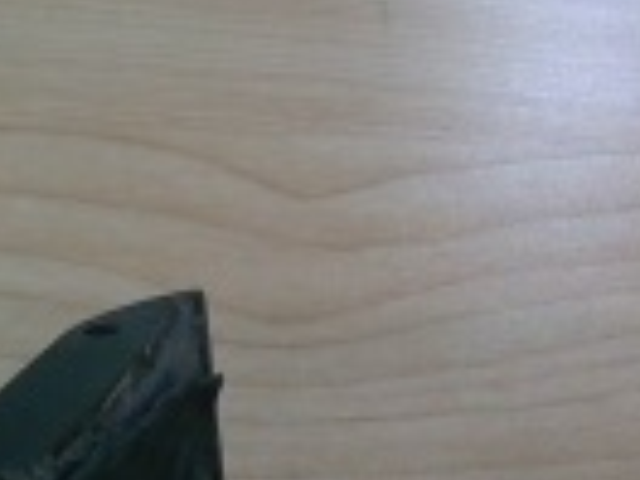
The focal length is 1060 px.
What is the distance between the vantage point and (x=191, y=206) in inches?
6.35

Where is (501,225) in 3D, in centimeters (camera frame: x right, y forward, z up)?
(2.8, 16.1, 0.2)

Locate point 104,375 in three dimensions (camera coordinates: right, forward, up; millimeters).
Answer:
(-15, 79, -10)

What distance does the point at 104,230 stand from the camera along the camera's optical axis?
0.515 ft

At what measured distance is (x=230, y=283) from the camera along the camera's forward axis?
151 mm

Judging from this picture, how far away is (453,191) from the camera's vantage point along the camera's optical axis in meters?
0.166

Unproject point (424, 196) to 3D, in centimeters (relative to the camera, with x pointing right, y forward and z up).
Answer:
(1.7, 16.5, 0.7)

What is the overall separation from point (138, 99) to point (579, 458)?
0.300 feet

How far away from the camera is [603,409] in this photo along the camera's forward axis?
0.137 meters

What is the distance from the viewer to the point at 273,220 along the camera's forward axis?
0.160 metres

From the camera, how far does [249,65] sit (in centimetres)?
18.5

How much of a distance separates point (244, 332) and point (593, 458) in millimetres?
49

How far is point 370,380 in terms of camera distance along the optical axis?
0.458ft

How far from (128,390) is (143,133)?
0.098 m

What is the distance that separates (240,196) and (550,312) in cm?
4.9

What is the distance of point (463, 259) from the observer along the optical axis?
156 mm

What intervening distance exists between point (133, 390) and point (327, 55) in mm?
118
